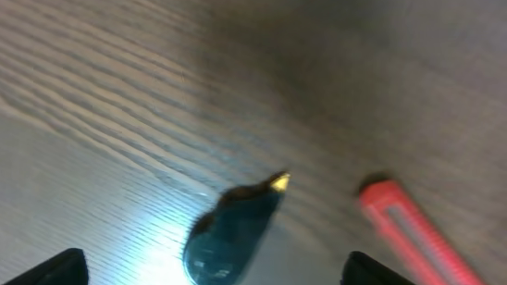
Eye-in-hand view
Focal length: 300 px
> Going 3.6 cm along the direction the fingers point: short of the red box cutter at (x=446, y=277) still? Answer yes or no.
yes
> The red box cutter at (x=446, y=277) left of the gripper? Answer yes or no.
no
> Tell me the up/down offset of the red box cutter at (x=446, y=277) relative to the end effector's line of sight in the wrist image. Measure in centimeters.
9 cm down relative to the gripper axis.
